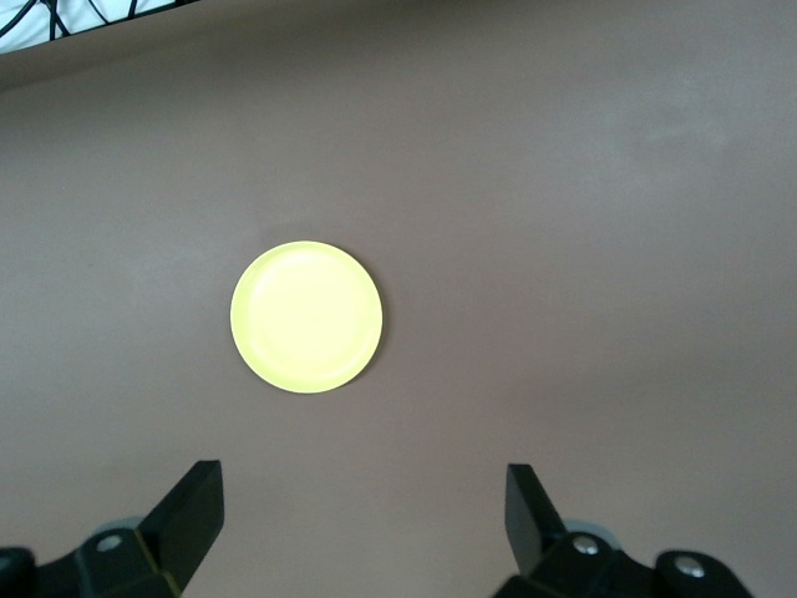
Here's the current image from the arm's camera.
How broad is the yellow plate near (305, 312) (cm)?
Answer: 18.3 centimetres
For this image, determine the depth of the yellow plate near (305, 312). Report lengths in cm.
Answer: 59.2 centimetres
